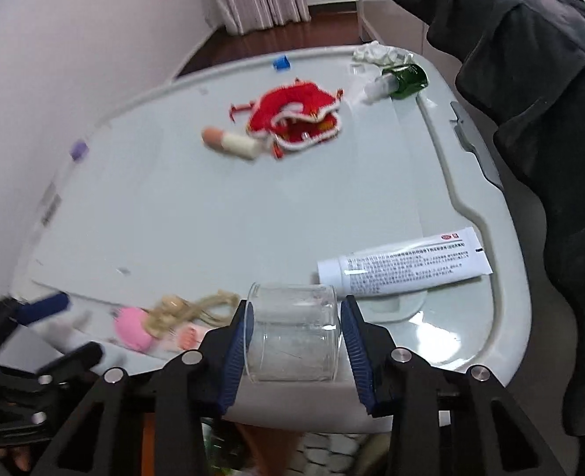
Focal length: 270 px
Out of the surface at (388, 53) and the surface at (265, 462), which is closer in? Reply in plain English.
The surface at (265, 462), it seems.
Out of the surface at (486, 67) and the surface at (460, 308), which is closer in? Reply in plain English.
The surface at (460, 308), it seems.
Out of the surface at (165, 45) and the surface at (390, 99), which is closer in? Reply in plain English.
The surface at (390, 99), it seems.
